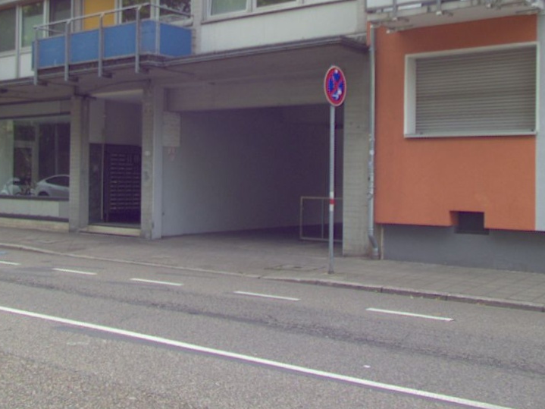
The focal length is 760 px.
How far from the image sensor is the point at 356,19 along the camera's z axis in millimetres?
13660

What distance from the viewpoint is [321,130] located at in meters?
22.5

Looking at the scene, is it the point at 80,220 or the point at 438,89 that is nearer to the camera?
the point at 438,89

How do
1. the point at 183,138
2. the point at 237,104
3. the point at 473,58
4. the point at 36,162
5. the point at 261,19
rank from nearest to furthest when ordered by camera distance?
the point at 473,58, the point at 261,19, the point at 237,104, the point at 183,138, the point at 36,162

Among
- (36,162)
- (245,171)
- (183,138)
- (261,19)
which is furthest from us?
(36,162)

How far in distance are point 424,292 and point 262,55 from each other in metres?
5.51

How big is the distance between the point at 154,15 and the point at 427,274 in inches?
341

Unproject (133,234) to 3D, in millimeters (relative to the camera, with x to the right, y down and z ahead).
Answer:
(-3249, 692, 17493)

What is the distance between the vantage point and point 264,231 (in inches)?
767

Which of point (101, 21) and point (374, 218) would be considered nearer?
point (374, 218)

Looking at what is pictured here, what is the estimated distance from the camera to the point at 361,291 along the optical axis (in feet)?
35.1

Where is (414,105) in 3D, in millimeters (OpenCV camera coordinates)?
(2376, -1643, 13067)

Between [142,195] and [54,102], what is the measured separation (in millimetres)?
4219

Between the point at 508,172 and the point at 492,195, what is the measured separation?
0.42 meters

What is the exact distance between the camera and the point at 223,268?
12.9 m

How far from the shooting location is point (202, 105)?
16.5 m

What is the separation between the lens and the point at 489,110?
12.5 m

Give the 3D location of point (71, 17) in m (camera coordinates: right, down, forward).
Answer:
(-4.96, -4.47, 18.08)

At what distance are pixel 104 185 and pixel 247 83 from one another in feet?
17.1

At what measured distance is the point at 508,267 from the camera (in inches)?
481

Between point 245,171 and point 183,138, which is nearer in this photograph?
point 183,138

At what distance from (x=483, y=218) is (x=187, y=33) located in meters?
7.08

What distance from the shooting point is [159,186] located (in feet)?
55.1
